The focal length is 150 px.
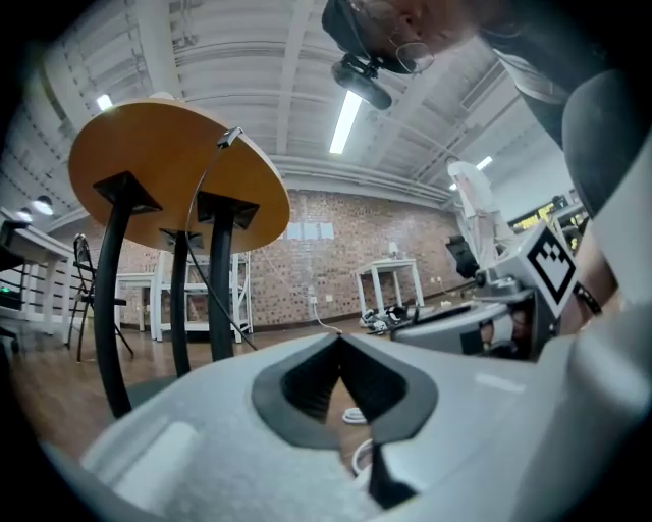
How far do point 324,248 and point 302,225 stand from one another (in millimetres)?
483

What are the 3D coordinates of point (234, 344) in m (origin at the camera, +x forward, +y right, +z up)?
(1.143, -0.842, -0.754)

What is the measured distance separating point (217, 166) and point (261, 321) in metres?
1.858

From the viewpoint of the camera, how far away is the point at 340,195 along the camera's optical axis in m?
2.645

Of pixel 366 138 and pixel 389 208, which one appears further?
pixel 389 208

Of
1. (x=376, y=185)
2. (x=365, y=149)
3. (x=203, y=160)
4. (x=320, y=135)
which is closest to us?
(x=203, y=160)

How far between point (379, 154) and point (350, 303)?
2.420 meters

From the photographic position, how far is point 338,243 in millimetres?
2359

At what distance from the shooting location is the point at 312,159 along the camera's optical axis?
81.91 inches

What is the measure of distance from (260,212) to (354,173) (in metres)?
2.412

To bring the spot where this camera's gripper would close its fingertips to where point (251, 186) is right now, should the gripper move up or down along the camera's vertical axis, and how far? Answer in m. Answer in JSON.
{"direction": "up", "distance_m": 0.277}

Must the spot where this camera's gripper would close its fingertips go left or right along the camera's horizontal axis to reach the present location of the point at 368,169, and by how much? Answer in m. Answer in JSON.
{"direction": "right", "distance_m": 0.670}

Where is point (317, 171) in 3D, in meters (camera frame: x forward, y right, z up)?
(2.294, -0.191, 1.441)

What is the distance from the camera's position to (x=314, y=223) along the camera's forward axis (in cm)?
233.2

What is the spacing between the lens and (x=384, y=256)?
2542 mm

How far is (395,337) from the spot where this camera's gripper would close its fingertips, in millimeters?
55

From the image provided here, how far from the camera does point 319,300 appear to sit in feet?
6.696

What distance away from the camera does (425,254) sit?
2.857 m

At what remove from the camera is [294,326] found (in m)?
1.848

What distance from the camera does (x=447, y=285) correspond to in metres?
2.821

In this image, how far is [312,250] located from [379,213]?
5.024 feet

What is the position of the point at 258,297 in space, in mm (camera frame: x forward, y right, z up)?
(1833, -908, -479)

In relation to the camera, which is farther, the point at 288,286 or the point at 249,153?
the point at 288,286

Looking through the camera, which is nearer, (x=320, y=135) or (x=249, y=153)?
(x=249, y=153)

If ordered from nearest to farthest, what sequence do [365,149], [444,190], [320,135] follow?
[320,135] → [365,149] → [444,190]

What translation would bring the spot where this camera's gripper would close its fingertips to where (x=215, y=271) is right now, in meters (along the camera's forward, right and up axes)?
(0.312, -0.369, 0.016)

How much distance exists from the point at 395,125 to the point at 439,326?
2616mm
